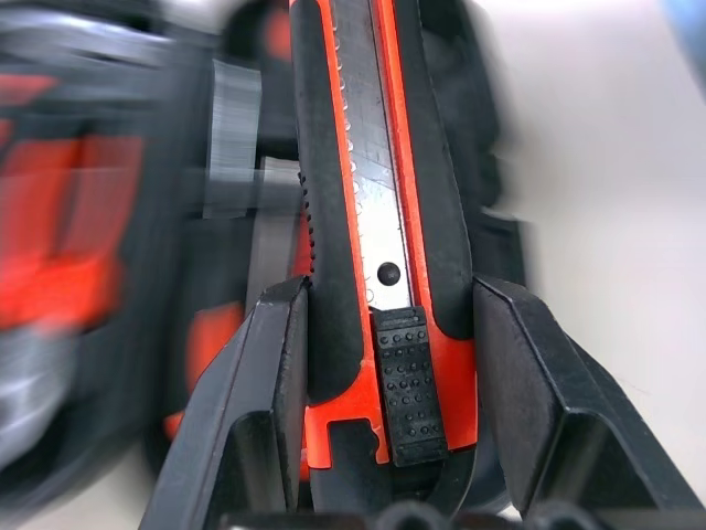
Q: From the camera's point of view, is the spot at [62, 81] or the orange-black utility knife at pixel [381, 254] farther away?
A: spot at [62, 81]
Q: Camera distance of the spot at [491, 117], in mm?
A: 196
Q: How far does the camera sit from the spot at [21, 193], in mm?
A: 188
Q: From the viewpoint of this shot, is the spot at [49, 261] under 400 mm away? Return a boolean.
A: True
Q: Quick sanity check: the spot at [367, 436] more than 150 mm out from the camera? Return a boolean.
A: False
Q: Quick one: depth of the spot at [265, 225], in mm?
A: 184
